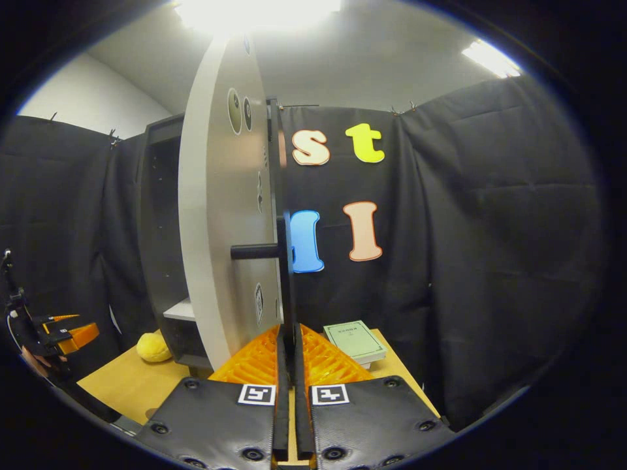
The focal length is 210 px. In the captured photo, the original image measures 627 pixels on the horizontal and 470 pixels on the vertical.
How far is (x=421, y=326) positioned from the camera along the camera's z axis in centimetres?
79.5

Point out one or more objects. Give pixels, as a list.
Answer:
- cabinet door (219,215)

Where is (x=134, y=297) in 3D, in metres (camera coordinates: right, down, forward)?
(-0.762, 0.307, 0.621)

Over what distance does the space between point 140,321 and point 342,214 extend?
1.039 m

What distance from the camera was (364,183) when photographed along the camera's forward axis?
0.798 metres

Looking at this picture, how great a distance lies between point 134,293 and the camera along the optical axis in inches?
24.45

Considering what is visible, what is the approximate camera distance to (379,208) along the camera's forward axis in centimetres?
81.2

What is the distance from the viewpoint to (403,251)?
0.814 metres

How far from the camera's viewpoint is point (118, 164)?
1.899 feet

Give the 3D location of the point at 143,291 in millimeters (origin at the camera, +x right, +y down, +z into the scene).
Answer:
(-709, 271, 637)

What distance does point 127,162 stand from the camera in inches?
23.47

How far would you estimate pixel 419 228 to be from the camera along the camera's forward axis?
821mm
